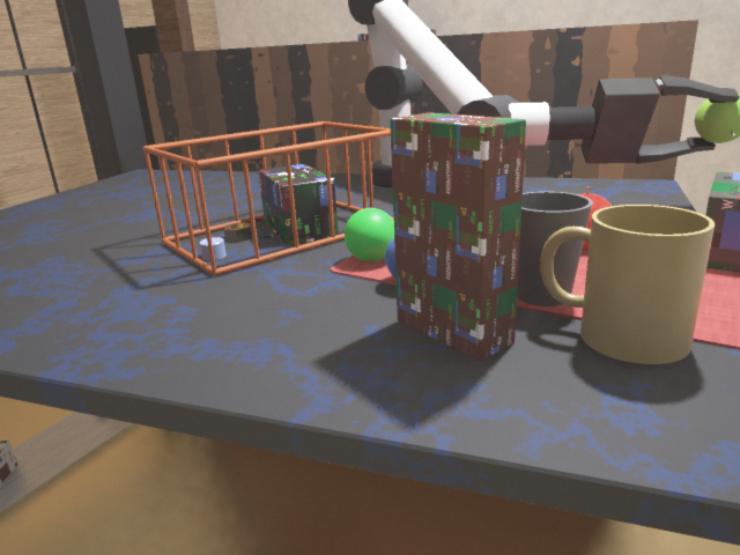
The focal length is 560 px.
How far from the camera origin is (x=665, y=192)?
0.848m

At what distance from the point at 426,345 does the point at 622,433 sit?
0.527 ft

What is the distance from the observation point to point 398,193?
0.445 metres

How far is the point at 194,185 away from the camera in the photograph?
73.9 centimetres

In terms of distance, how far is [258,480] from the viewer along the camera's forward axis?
1.329 meters

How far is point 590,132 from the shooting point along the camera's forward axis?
2.312 feet

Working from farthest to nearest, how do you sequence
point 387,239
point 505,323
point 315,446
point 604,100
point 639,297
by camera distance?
1. point 604,100
2. point 387,239
3. point 505,323
4. point 639,297
5. point 315,446

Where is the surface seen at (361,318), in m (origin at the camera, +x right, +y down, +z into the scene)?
(-0.008, 0.037, 0.502)

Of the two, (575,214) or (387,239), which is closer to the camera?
(575,214)

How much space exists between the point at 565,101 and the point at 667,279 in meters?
0.718

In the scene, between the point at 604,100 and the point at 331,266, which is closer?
the point at 331,266

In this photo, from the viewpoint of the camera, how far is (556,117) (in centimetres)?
70.1

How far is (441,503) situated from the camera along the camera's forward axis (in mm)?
1232

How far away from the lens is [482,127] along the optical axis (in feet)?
1.184

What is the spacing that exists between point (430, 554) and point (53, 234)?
2.931ft

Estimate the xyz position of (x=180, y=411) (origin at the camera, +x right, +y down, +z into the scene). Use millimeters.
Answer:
(-133, 94, 394)

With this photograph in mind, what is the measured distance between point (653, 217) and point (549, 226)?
0.077m
